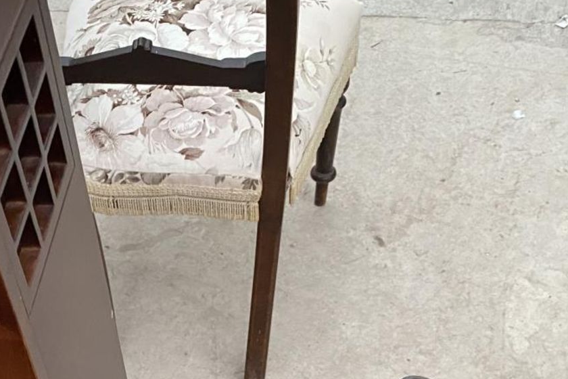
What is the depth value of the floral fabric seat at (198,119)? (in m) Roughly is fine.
1.58 m
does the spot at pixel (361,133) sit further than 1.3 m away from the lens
yep
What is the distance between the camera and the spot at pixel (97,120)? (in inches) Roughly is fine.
64 in
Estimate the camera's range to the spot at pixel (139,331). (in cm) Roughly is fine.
195 cm
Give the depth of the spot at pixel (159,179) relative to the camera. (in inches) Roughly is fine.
62 in
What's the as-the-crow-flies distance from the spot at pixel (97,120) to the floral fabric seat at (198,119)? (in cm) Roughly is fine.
14 cm
